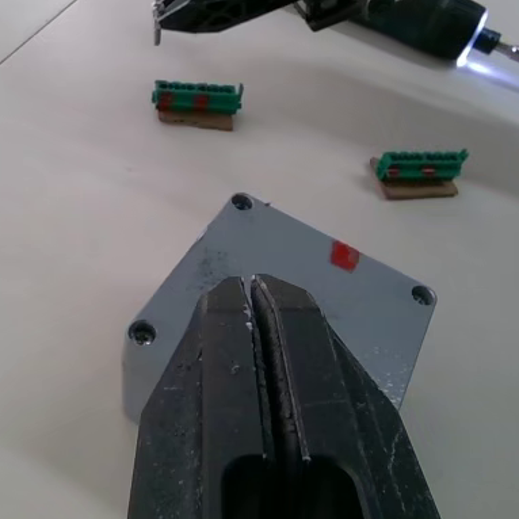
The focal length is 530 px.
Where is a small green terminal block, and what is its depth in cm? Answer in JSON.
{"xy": [396, 164], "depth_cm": 26.8}
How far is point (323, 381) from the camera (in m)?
0.065
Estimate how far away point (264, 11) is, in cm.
23.3
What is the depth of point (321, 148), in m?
0.304
